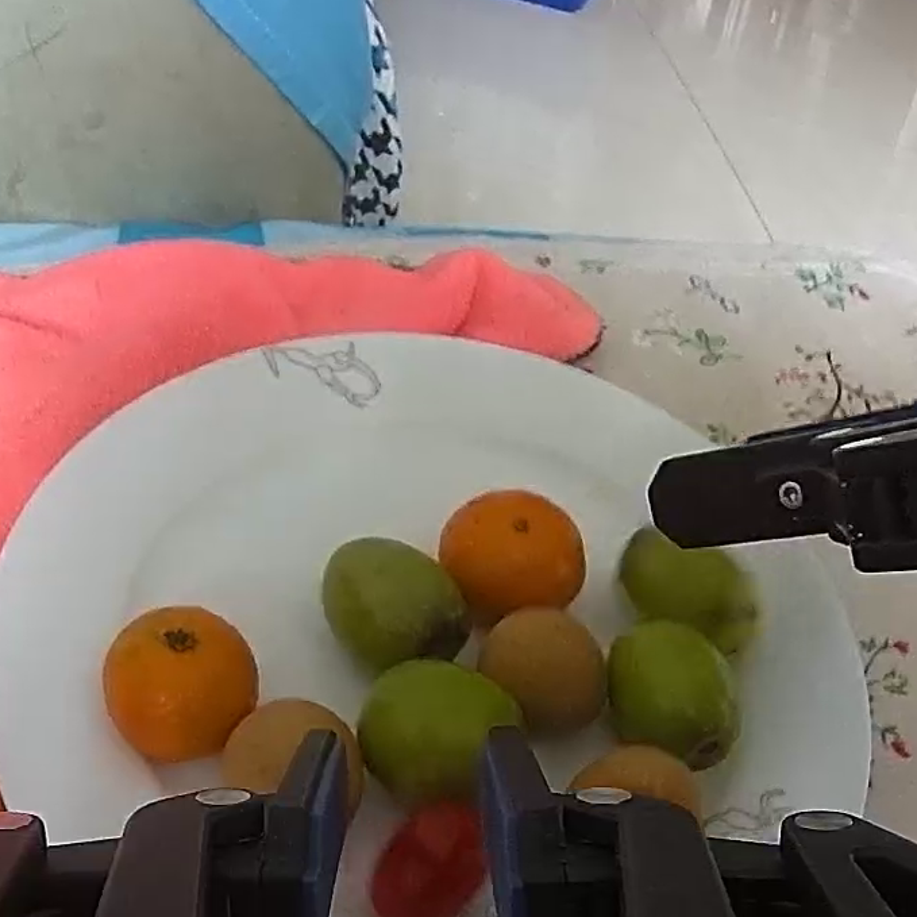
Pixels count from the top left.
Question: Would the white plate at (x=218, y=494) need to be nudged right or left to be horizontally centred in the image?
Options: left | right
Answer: right

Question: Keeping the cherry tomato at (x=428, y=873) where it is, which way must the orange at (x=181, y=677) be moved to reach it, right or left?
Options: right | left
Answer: right

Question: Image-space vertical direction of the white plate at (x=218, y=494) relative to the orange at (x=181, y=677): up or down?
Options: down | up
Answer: up

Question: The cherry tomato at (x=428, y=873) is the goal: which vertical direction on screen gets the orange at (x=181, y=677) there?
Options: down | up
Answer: down

